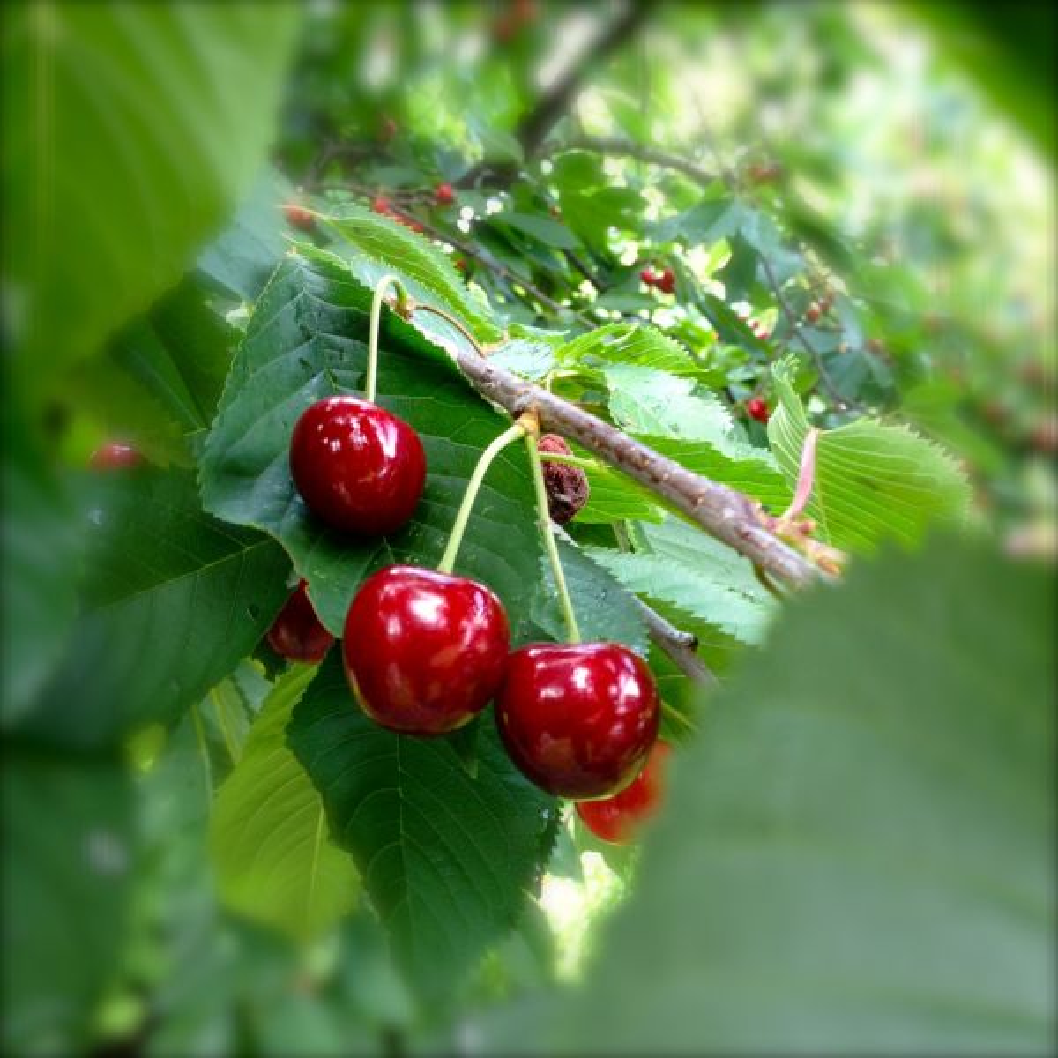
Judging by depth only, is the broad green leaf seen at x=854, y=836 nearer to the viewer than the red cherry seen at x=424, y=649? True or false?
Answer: true
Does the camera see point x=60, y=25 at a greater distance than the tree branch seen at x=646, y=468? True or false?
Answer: false
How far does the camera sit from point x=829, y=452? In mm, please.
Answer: The depth is 334 mm.
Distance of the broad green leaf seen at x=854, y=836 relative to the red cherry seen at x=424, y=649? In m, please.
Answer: Best guess: 0.104 m.
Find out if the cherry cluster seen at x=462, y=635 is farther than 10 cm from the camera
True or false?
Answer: true
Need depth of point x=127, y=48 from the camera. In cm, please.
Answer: Depth: 15.0 cm.
